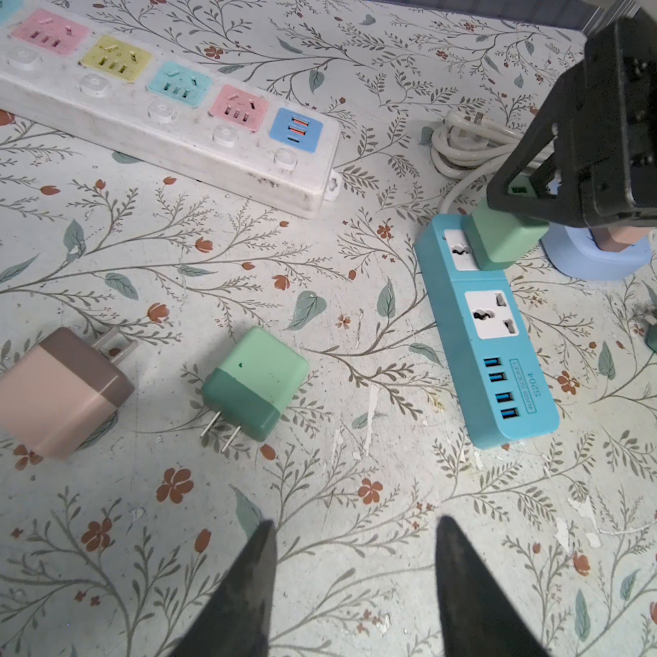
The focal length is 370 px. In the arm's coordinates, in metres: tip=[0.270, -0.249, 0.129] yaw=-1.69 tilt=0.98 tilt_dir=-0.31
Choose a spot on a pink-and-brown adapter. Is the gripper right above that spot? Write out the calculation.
Pink-and-brown adapter: pixel (54, 398)
Going straight down, the gripper lands at: (293, 541)
Gap right in the picture ~ -0.114 m
Gap up in the picture ~ 0.055 m
Picture right, in the arm's axes = (cos(yaw), sin(yaw)) = (cos(-1.69), sin(-1.69)) = (-0.119, -0.993)
Picture up, in the arm's axes = (-sin(yaw), cos(yaw)) = (0.993, -0.119)
Move = gap right * picture right + gap up * picture up = -0.114 * (-0.119, -0.993) + 0.055 * (0.993, -0.119) = (0.068, 0.107) m
New position = tip + move = (0.270, -0.249) + (0.068, 0.107) = (0.338, -0.142) m
Distance to move = sqrt(0.068**2 + 0.107**2) = 0.127 m
Lined up (within 0.02 m)? 0.127 >= 0.02, so no
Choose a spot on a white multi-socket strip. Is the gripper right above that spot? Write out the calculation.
White multi-socket strip: pixel (24, 58)
Going straight down, the gripper lands at: (293, 541)
Gap right in the picture ~ -0.188 m
Gap up in the picture ~ 0.248 m
Picture right, in the arm's axes = (cos(yaw), sin(yaw)) = (cos(-1.69), sin(-1.69)) = (-0.119, -0.993)
Picture up, in the arm's axes = (-sin(yaw), cos(yaw)) = (0.993, -0.119)
Move = gap right * picture right + gap up * picture up = -0.188 * (-0.119, -0.993) + 0.248 * (0.993, -0.119) = (0.269, 0.157) m
New position = tip + move = (0.270, -0.249) + (0.269, 0.157) = (0.539, -0.092) m
Distance to move = sqrt(0.269**2 + 0.157**2) = 0.311 m
Lined up (within 0.02 m)? 0.311 >= 0.02, so no
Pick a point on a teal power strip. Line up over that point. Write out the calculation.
Teal power strip: pixel (510, 411)
Going straight down, the gripper lands at: (293, 541)
Gap right in the picture ~ 0.126 m
Gap up in the picture ~ 0.064 m
Picture right, in the arm's axes = (cos(yaw), sin(yaw)) = (cos(-1.69), sin(-1.69)) = (-0.119, -0.993)
Picture up, in the arm's axes = (-sin(yaw), cos(yaw)) = (0.993, -0.119)
Move = gap right * picture right + gap up * picture up = 0.126 * (-0.119, -0.993) + 0.064 * (0.993, -0.119) = (0.049, -0.133) m
New position = tip + move = (0.270, -0.249) + (0.049, -0.133) = (0.319, -0.382) m
Distance to move = sqrt(0.049**2 + (-0.133)**2) = 0.142 m
Lined up before moving (within 0.02 m)? 0.142 >= 0.02, so no
